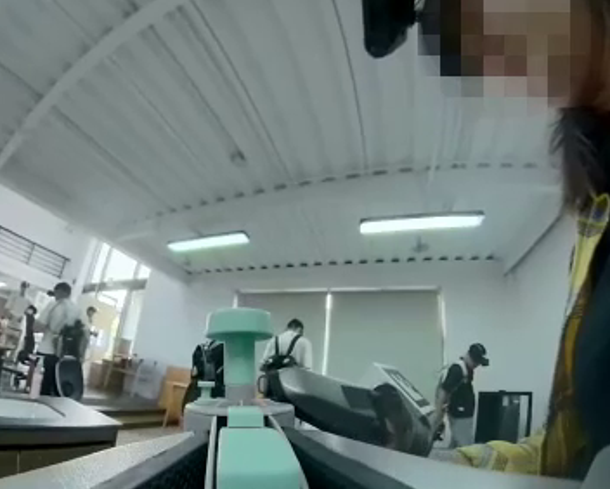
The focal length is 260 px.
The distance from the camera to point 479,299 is 394.1 centimeters.
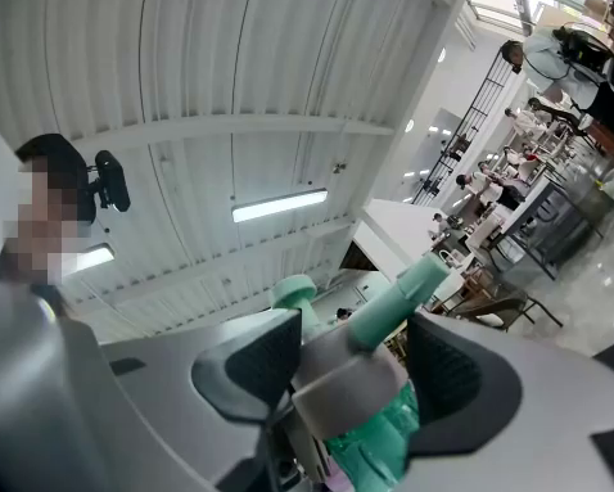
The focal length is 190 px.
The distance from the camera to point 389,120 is 229.3 centimeters.
